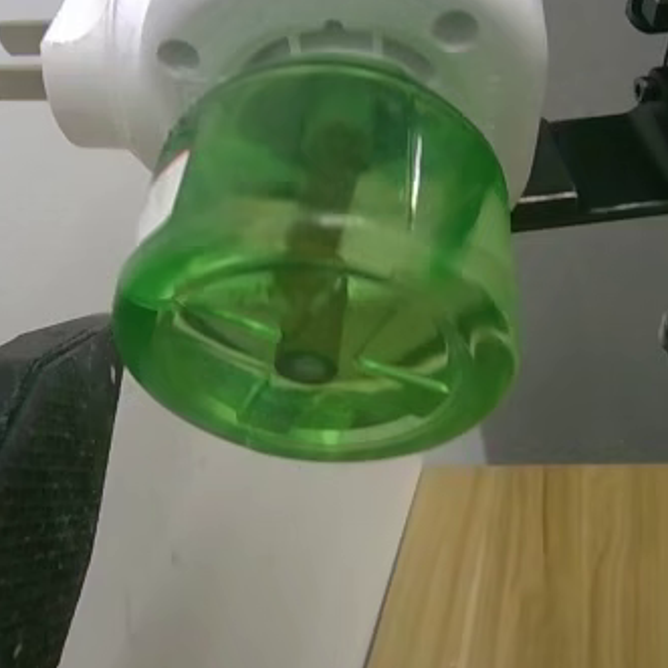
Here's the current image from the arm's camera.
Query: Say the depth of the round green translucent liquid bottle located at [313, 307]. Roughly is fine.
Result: 0.08 metres
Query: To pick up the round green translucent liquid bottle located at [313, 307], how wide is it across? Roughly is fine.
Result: 0.04 metres
